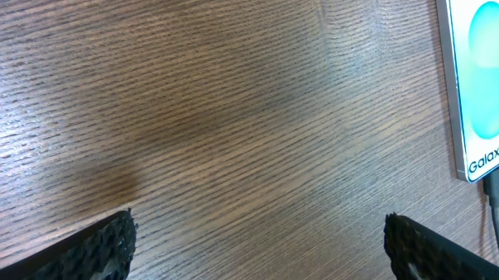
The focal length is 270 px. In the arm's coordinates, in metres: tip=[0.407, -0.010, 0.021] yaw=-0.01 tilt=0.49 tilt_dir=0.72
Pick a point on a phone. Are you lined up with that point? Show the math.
Phone: at (478, 6)
Where the gripper would land: (235, 193)
Error right in the picture ≈ 0.157 m
Error up in the picture ≈ 0.105 m
Picture right, in the arm's axes = (cos(yaw), sin(yaw)) = (cos(-0.01), sin(-0.01)) = (1.000, -0.010)
Picture up, in the arm's axes = (-sin(yaw), cos(yaw)) = (0.010, 1.000)
Move = error right × picture right + error up × picture up = 0.157 × (1.000, -0.010) + 0.105 × (0.010, 1.000) = (0.158, 0.103) m
New position = tip + move = (0.407, -0.010) + (0.158, 0.103) = (0.565, 0.093) m
Distance to move = √(0.158² + 0.103²) = 0.189 m
Lined up (within 0.02 m)? 0.189 ≥ 0.02, so no
